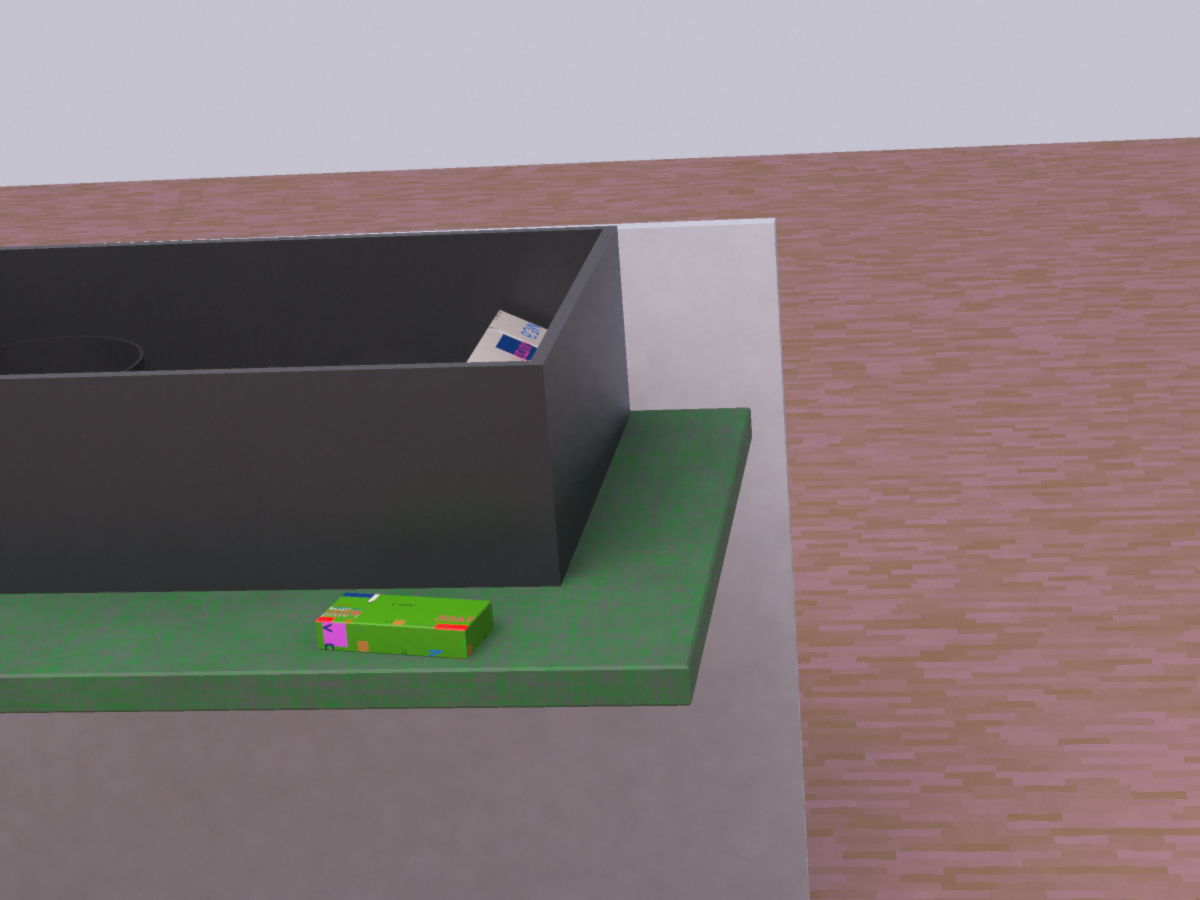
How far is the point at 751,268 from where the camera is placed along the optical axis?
2508mm

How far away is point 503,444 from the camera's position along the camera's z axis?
1901 millimetres

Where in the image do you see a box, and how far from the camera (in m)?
[405,625], 1.821 m

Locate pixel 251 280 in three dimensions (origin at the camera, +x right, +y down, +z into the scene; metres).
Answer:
(-0.304, -0.148, 2.301)

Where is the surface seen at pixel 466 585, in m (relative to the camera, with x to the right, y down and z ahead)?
(-0.098, 0.100, 1.941)

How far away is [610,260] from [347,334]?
25.6 centimetres

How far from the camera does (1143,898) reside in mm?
2892

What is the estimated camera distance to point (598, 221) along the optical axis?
6.007 m

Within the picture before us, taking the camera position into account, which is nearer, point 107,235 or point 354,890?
point 354,890

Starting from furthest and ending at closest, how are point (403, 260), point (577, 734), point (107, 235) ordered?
1. point (107, 235)
2. point (577, 734)
3. point (403, 260)

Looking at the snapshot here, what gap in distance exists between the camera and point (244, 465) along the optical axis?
6.346ft

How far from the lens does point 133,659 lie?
73.09 inches

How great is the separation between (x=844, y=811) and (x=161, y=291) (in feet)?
3.964

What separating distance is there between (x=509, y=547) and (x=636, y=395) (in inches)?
25.89

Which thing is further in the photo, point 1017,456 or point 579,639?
point 1017,456

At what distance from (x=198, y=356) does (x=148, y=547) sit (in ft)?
1.302

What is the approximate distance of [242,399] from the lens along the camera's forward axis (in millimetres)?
1917

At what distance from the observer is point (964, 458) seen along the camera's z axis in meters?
4.301
